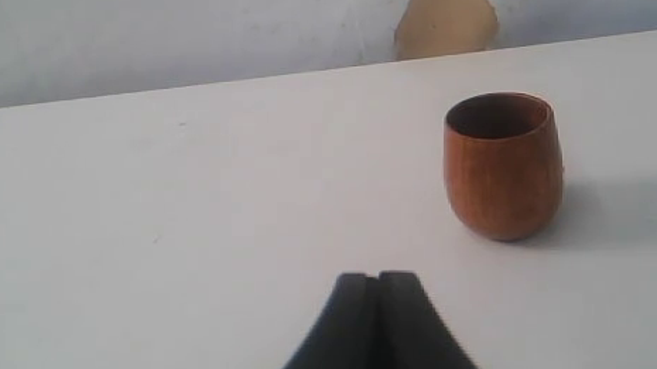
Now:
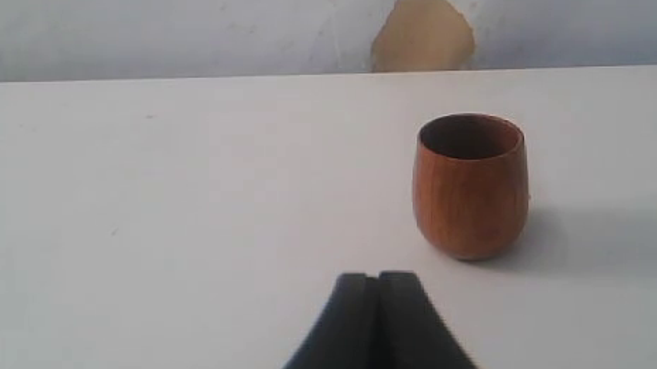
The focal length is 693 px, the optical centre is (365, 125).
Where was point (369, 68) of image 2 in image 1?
[394, 56]
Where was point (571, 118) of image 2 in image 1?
[602, 88]
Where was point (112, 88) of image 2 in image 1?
[143, 98]
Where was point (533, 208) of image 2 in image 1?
[568, 181]
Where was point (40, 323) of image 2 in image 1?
[91, 331]
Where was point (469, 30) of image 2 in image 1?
[491, 9]
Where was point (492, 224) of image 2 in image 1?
[527, 201]
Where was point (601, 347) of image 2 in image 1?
[647, 317]
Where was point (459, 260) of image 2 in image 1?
[497, 241]
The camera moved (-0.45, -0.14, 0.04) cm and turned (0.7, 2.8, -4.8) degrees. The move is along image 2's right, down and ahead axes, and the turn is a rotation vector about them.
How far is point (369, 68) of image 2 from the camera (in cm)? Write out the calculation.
Same point in image 1: (394, 56)
Lens distortion: small
Without the rotation = (394, 56) rotated by (-0.7, -2.8, 4.8) degrees = (365, 66)
Disparity in x = 365 − 369 = -4 px, too small to triangulate
Depth ≈ 78.9 cm
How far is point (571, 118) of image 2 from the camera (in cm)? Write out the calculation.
Same point in image 1: (602, 88)
Lens distortion: small
Without the rotation = (602, 88) rotated by (-0.7, -2.8, 4.8) degrees = (567, 115)
Disparity in x = 567 − 571 = -4 px, too small to triangulate
Depth ≈ 62.9 cm
